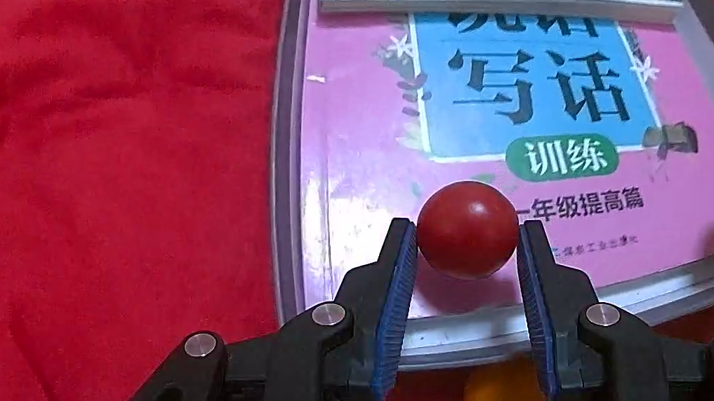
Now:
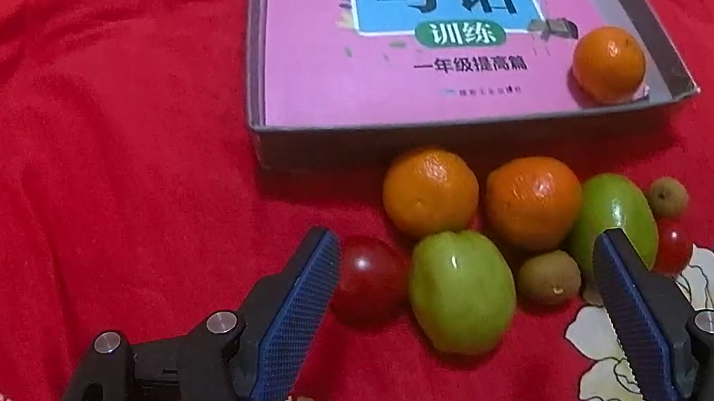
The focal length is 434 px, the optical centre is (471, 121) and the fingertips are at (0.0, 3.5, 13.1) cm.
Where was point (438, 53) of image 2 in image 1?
[537, 190]
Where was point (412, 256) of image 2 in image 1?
out of view
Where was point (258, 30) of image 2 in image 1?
[289, 144]
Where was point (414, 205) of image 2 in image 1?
out of view
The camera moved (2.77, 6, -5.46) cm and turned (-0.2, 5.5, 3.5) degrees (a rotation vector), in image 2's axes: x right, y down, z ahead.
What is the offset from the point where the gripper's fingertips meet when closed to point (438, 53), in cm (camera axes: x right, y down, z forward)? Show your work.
Same point in image 1: (537, 190)
Lens distortion: small
Corrected for the turn = (537, 190) rotated by (0.2, -5.5, -3.5) degrees = (499, 185)
Shift in y = 185 - 53 = 132 px
Pixels from centre = 185 - 121 = 64 px
Depth = (focal length * move down - pixels from centre * move ahead) / shift = (434 * 6 - 64 * (-5.46)) / 132 = (2604 - (-349.44)) / 132 = 2953.44 / 132 = 22.4 cm
Right of the camera = (x - centre x) * depth / focal length = (438 - 471) * 22.4 / 434 = -1.7 cm
Down from the camera = (y - centre y) * depth / focal length = (53 - 121) * 22.4 / 434 = -3.5 cm
Offset = (right, down, depth) - fingertips = (-1.7, -3.5, 22.4) - (0.0, 3.5, 13.1) = (-1.7, -7.0, 9.3) cm
Between the fingers? no
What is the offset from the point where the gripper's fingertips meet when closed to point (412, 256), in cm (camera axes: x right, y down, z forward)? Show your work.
Same point in image 1: out of view, so can't triangulate
Estimated depth: about 15.7 cm
Right of the camera: about -2.2 cm
Down from the camera: about 5.1 cm
Offset = (right, down, depth) - fingertips = (-2.2, 5.1, 15.7) - (0.0, 3.5, 13.1) = (-2.2, 1.6, 2.6) cm
Between the fingers? no
